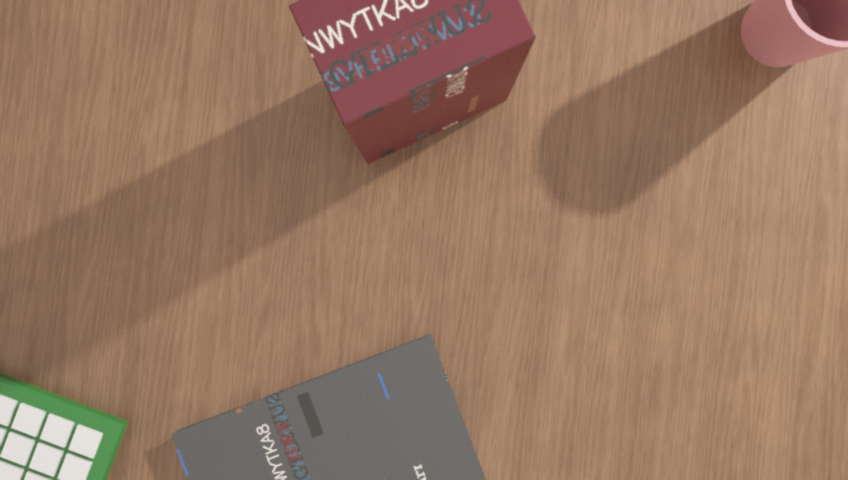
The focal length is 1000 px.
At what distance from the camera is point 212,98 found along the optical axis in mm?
638

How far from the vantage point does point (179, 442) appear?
0.62 meters

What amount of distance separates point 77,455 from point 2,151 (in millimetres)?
199

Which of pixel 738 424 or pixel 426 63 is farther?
pixel 738 424

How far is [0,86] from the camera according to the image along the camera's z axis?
63.9cm

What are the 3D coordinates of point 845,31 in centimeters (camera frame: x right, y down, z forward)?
(24.7, -12.2, 58.5)

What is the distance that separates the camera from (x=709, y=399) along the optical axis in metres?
0.63

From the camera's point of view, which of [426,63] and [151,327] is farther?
[151,327]

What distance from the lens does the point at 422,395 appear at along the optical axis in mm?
618

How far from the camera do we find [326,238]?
0.64 meters

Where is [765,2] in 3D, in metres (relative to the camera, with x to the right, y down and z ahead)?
(0.196, -0.136, 0.572)

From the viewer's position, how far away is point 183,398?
0.63 metres

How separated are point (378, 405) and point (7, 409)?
9.04 inches

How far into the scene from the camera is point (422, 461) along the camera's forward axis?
2.026 feet

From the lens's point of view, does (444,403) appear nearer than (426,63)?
No

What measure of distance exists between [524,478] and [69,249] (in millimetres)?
324

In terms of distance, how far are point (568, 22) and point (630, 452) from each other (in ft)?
0.91

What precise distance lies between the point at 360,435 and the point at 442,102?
0.22 meters

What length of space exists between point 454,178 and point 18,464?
32.5 cm

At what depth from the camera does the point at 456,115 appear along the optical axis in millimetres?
598

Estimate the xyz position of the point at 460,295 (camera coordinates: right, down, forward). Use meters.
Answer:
(0.023, 0.035, 0.634)
